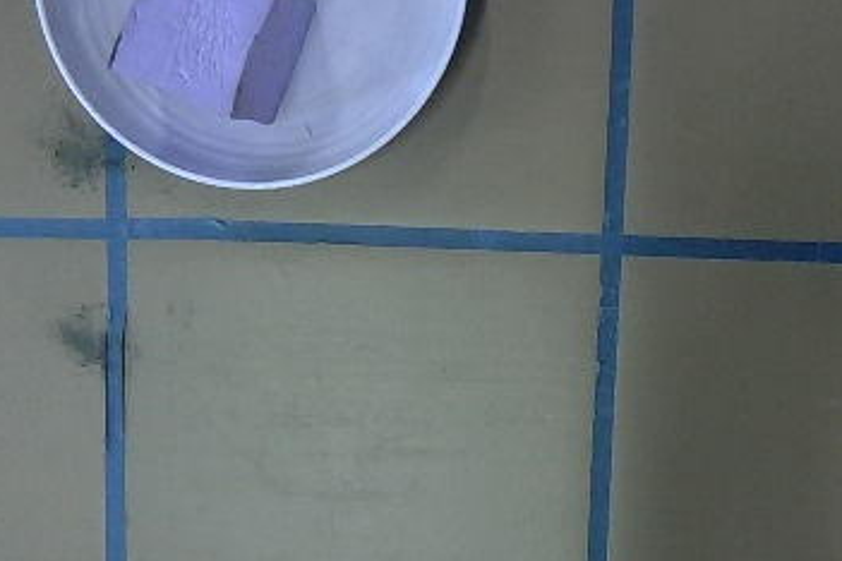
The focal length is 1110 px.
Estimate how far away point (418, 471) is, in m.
0.55
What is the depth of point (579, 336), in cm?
53.7
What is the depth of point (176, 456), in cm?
55.0
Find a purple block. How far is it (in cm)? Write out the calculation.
Position in the image: (217, 29)
Edge pixels: (135, 0), (293, 64)
Span in pixels = sqrt((293 - 135)^2 + (64 - 0)^2) = 170 px
Actual span ≈ 7.4 cm
Depth = focal length * actual span / span in pixels = 1110 * 7.4 / 170 = 48.3 cm
